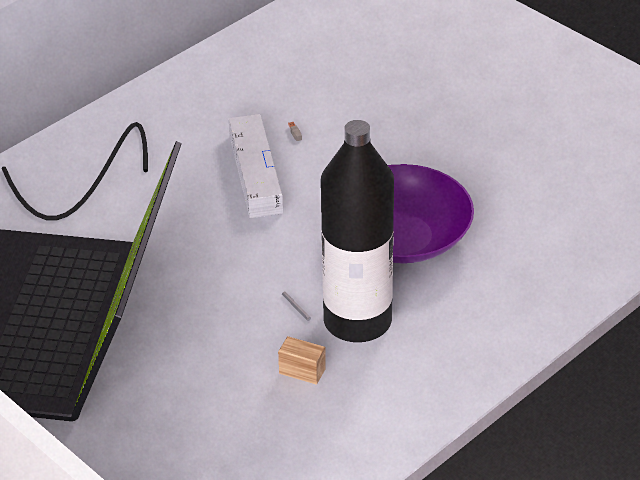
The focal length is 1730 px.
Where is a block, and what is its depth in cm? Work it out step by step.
Location: (302, 360)
Opposite edges: (278, 353), (325, 366)
Size in pixels = sqrt((325 - 278)^2 + (366 - 353)^2) = 49 px
Actual size: about 6.0 cm
Distance from the camera = focal length * actual size / size in pixels = 1730 * 6.0 / 49 = 211.8 cm
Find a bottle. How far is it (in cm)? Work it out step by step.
Location: (357, 239)
Opposite edges: (322, 231), (392, 231)
Size in pixels = 392 - 322 = 70 px
Actual size: about 8.5 cm
Distance from the camera = focal length * actual size / size in pixels = 1730 * 8.5 / 70 = 210.1 cm
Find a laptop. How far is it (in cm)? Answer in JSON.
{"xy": [64, 310], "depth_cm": 222.7}
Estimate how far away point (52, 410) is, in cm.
210.0
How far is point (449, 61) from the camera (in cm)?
263.4
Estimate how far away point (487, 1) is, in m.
2.751
